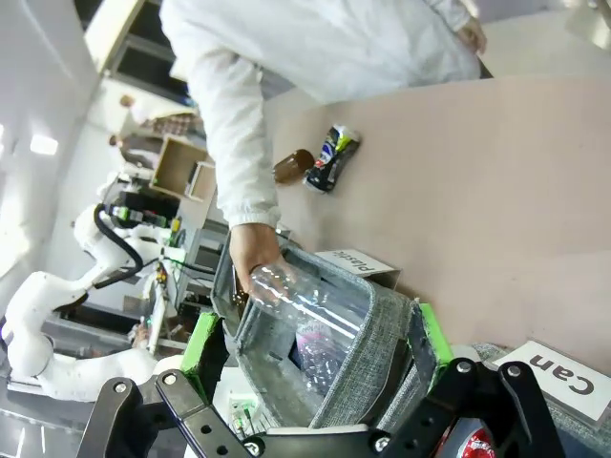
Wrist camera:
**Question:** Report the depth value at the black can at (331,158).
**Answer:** 2.1 ft

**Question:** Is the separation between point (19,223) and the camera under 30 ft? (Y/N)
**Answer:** Y

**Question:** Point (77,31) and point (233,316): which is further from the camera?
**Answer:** point (77,31)

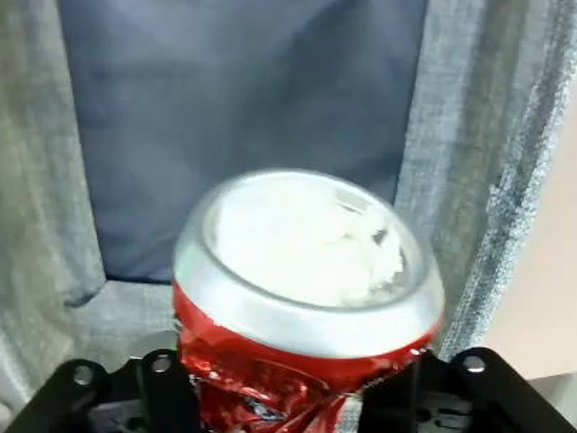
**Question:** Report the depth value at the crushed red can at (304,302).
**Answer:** 0.3 ft

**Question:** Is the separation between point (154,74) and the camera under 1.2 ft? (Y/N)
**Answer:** Y

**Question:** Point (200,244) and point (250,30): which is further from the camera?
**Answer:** point (250,30)

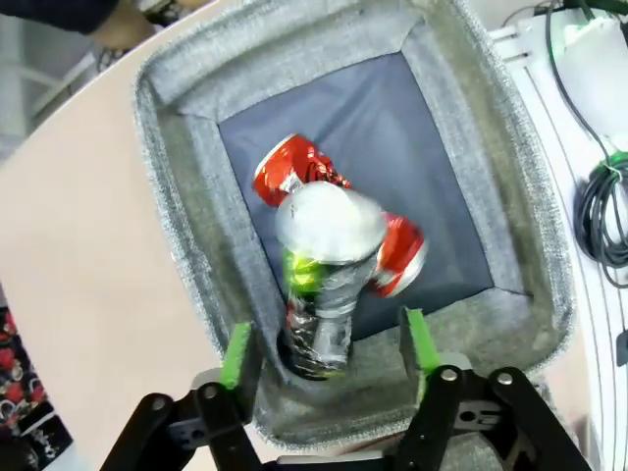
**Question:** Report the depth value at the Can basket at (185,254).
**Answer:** 0.7 ft

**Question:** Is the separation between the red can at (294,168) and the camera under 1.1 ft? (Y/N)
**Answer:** Y

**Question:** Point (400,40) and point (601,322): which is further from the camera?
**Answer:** point (601,322)

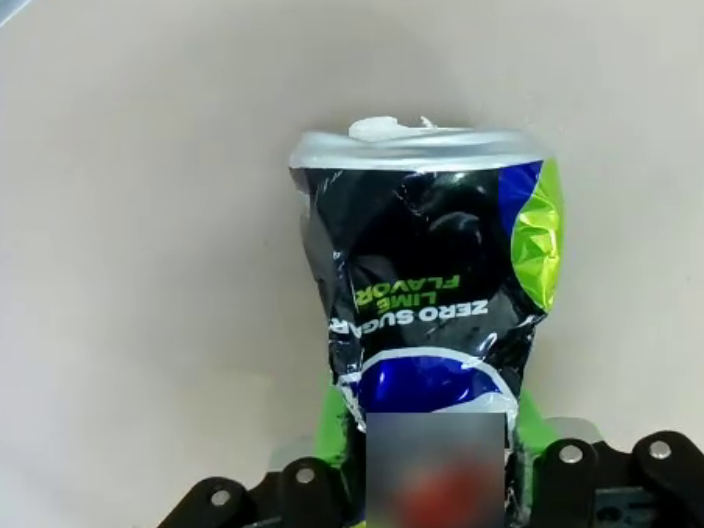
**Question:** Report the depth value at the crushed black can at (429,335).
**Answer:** 0.4 ft

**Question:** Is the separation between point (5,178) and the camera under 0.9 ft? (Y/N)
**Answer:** Y

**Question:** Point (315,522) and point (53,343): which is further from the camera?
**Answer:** point (53,343)

